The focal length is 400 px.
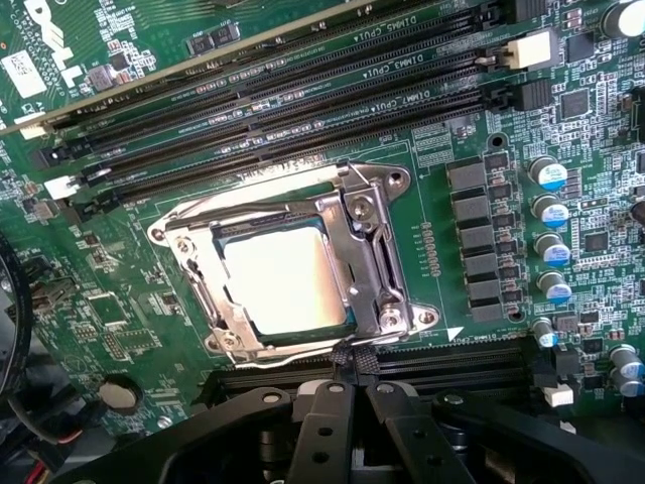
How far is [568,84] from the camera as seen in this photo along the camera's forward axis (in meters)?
0.110

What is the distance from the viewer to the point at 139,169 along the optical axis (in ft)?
0.467

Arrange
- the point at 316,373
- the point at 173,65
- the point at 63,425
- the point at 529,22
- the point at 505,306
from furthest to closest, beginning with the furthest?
the point at 63,425, the point at 316,373, the point at 505,306, the point at 173,65, the point at 529,22

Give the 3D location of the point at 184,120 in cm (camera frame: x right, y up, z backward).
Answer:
(-4.6, 4.2, -13.2)

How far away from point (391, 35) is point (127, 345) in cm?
17.6

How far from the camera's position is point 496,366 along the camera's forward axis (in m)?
0.154

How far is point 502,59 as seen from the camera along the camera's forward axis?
0.098m

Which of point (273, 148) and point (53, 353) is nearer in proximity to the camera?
point (273, 148)

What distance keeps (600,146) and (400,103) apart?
60 mm

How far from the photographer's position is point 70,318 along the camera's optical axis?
18.9cm

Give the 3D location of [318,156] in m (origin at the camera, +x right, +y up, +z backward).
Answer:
(-0.001, 0.029, -0.130)

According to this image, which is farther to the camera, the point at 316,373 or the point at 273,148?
the point at 316,373

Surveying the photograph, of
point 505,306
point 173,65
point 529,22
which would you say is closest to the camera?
point 529,22

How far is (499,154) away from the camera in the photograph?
12.2 centimetres

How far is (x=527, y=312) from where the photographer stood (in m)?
0.145

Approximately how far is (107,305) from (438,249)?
148 mm

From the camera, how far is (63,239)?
0.167 m

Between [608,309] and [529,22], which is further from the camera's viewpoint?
[608,309]

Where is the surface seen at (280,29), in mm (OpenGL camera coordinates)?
(-12, 61, -111)

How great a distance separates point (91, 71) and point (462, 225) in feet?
0.437

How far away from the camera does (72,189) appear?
134 millimetres

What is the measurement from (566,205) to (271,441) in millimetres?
113

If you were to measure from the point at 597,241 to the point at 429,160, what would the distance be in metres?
0.062
